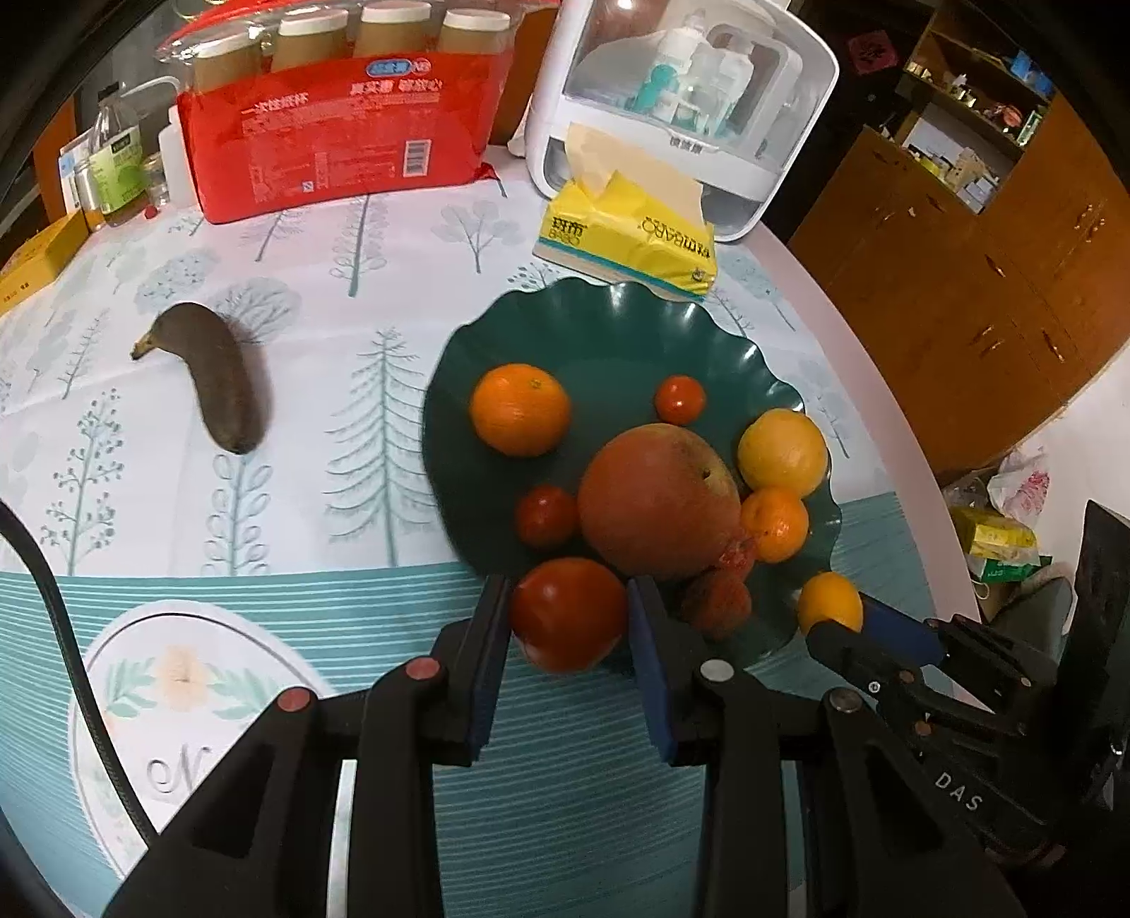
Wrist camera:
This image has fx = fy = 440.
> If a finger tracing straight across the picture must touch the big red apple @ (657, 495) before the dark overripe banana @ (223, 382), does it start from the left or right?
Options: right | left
right
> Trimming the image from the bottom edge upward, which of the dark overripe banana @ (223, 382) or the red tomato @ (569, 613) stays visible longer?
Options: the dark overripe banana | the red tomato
the dark overripe banana
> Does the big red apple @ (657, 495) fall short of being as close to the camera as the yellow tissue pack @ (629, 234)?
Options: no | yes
no
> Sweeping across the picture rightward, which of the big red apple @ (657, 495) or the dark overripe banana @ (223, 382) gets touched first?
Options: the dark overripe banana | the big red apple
the dark overripe banana
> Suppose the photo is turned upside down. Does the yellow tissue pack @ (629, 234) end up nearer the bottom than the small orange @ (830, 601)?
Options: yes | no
yes
